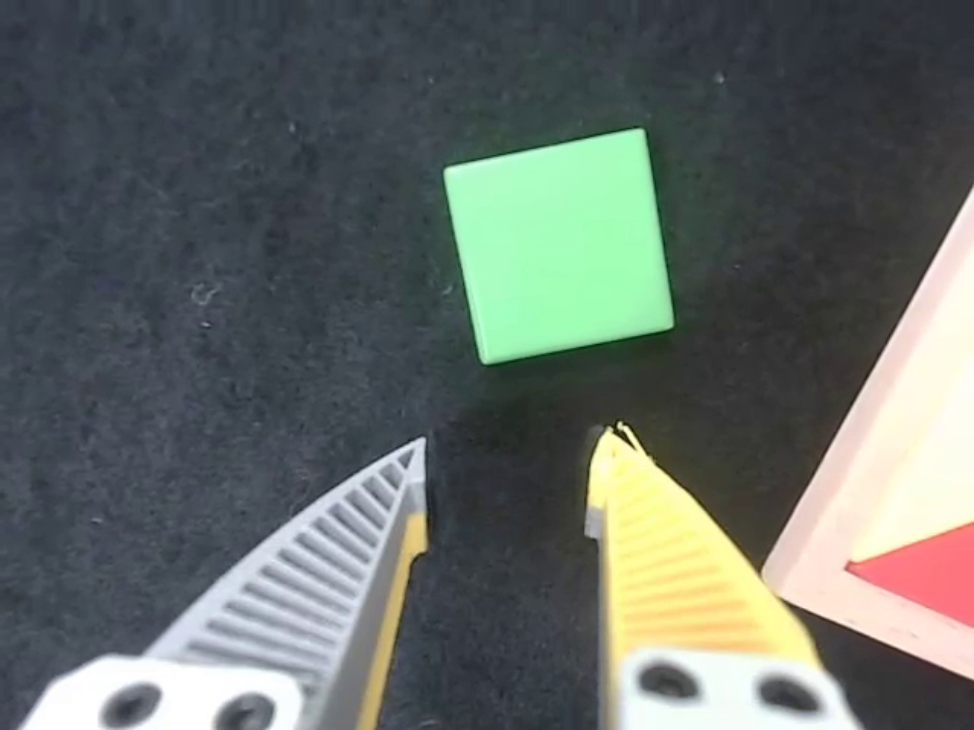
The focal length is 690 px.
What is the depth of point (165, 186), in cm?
12.7
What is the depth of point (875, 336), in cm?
13.3
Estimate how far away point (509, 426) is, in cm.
13.6
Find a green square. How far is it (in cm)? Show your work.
Pixel: (559, 242)
Endpoints: (542, 147), (582, 347)
Span in the image = √((582 - 542)² + (347 - 147)²) = 204 px
True span ≈ 3.5 cm
Distance from the camera = focal length · true span / span in the image = 690 · 3.5 / 204 = 11.8 cm
